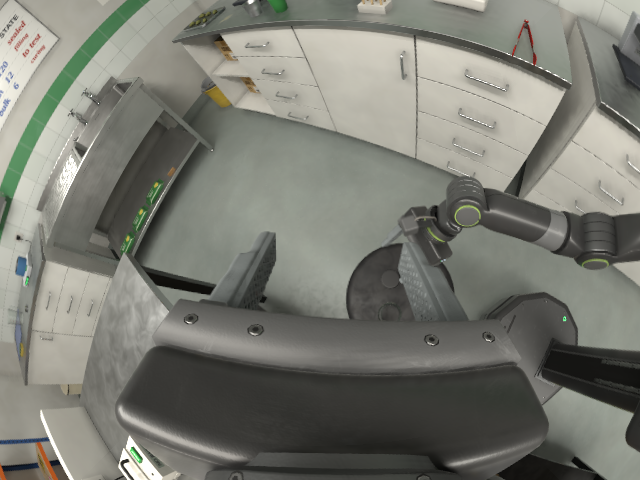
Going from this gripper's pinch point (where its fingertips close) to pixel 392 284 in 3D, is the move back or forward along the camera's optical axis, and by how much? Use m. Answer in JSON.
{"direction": "forward", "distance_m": 0.552}

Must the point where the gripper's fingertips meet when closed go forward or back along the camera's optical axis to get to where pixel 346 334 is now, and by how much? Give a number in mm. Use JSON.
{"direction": "back", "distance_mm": 94}

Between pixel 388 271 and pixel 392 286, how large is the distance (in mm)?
45

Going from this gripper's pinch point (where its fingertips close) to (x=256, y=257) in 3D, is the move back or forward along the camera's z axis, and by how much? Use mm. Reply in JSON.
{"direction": "back", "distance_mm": 32}

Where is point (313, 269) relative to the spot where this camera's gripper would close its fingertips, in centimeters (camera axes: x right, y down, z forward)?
(-4.7, 15.2, 124.4)

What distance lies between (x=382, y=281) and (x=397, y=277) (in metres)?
0.044

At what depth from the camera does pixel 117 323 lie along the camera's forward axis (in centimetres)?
57.6

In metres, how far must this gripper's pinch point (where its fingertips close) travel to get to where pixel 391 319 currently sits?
0.612

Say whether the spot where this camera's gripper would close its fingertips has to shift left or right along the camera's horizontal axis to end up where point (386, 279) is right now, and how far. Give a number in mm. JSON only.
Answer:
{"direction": "right", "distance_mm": 177}

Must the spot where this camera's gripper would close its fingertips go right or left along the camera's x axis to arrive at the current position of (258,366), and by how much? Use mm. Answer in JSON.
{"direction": "left", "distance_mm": 27}

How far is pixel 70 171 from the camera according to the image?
1117 millimetres

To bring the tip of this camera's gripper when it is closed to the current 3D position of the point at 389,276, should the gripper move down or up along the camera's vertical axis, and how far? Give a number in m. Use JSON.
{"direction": "down", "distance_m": 0.097}

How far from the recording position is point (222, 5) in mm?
1096

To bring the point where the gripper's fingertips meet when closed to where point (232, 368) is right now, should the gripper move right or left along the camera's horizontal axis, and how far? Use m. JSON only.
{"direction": "left", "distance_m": 0.033}

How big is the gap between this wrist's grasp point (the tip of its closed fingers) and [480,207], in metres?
0.293

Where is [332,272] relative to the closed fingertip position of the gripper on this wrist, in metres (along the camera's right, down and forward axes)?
(0.054, 0.164, 1.209)

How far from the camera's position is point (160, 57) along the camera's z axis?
1.554 m

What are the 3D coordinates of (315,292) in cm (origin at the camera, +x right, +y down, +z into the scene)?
(-2.4, 27.8, 136.9)

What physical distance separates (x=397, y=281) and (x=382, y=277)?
4.5 centimetres

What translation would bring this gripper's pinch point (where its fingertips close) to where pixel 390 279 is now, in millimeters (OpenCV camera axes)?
(188, 105, 558)
